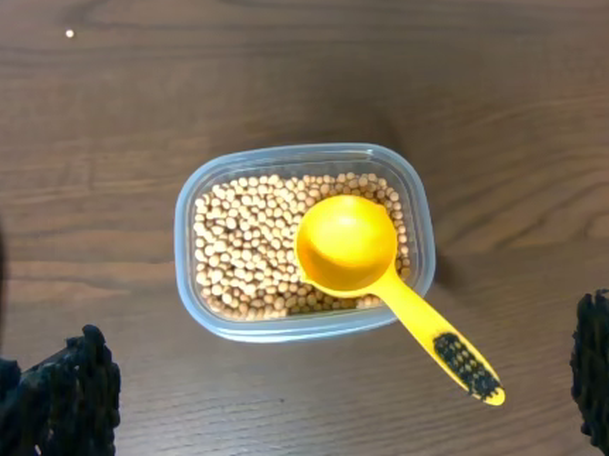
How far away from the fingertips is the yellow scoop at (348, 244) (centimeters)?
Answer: Around 20.1 centimeters to the yellow scoop at (348, 244).
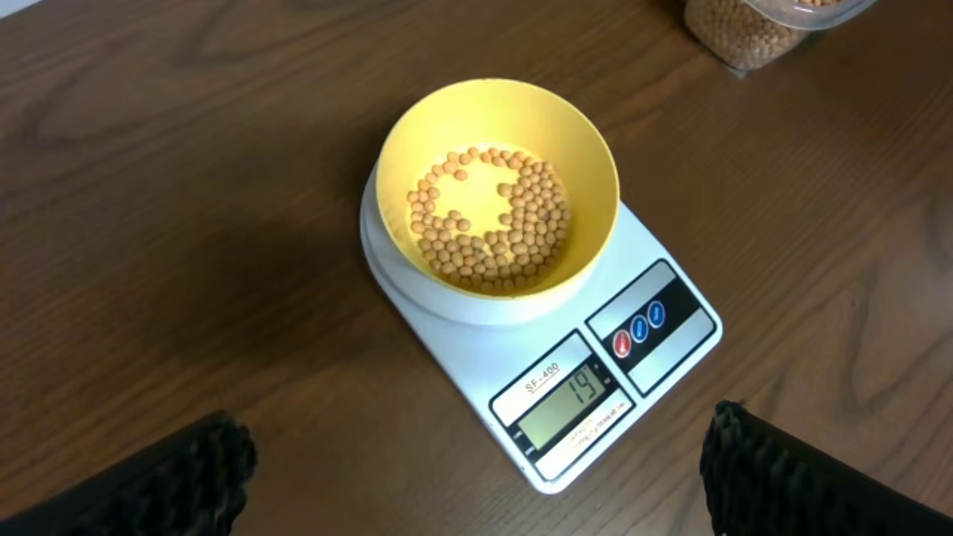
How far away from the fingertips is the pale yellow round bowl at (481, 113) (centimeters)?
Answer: Around 21.6 centimeters to the pale yellow round bowl at (481, 113).
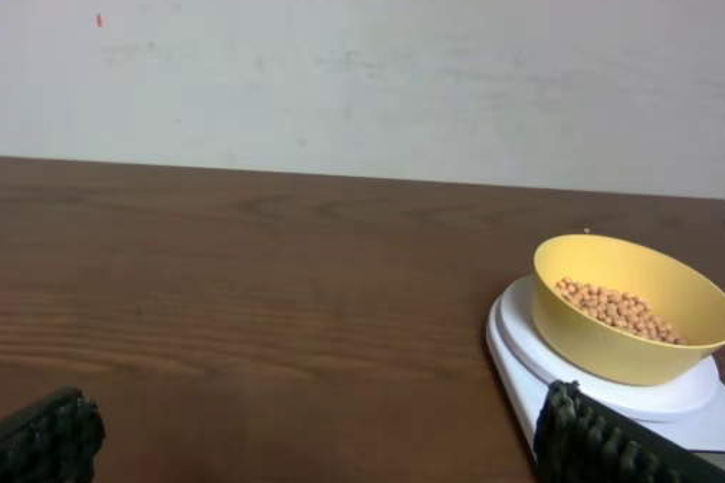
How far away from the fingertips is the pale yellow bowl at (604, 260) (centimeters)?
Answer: Around 33.3 centimeters to the pale yellow bowl at (604, 260).
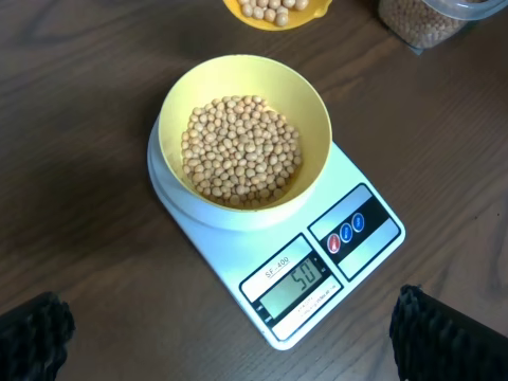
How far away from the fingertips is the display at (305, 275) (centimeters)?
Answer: Around 18.8 centimeters to the display at (305, 275).
